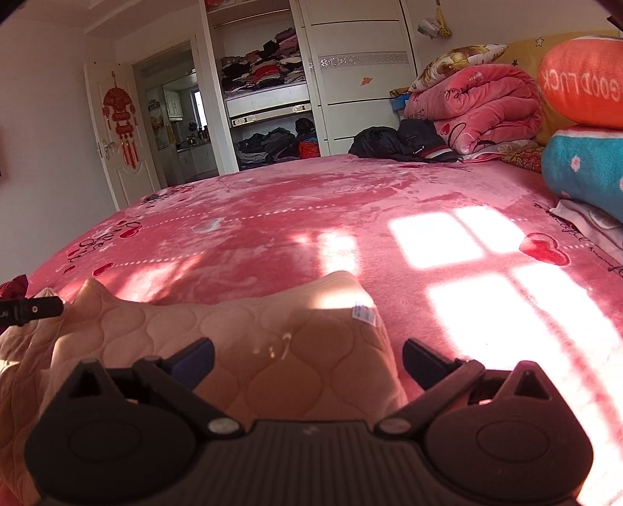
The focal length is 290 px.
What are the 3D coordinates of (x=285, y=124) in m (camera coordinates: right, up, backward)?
(-0.226, 1.295, -2.323)

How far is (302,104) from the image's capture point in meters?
2.076

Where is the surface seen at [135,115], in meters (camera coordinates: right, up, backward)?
(-1.794, 1.593, -2.247)

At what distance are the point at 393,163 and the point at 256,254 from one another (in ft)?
2.309

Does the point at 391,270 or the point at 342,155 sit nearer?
the point at 391,270

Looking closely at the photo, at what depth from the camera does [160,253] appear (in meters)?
0.500

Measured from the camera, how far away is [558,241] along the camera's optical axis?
1.018 feet

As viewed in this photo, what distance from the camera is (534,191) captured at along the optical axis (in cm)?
47.2

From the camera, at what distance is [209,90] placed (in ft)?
6.683

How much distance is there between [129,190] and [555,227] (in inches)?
115.03

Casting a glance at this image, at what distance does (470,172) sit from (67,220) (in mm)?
2450

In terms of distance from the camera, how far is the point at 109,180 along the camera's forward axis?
1991mm

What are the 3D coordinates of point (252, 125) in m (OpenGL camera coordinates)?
(-0.508, 1.272, -2.273)

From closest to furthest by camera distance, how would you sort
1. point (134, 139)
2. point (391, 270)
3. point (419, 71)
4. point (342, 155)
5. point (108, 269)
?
point (391, 270) → point (108, 269) → point (342, 155) → point (419, 71) → point (134, 139)

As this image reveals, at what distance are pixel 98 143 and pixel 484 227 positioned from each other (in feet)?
8.949

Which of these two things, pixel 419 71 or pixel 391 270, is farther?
pixel 419 71

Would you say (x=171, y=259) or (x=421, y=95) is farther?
(x=421, y=95)

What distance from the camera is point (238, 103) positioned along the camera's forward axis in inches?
80.63

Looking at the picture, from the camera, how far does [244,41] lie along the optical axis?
78.76 inches

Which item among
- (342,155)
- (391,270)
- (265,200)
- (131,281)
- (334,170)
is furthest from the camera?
(342,155)

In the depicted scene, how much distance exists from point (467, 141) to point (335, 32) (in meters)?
1.773

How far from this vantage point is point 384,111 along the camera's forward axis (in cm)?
202.6

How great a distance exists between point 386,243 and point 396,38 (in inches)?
92.40
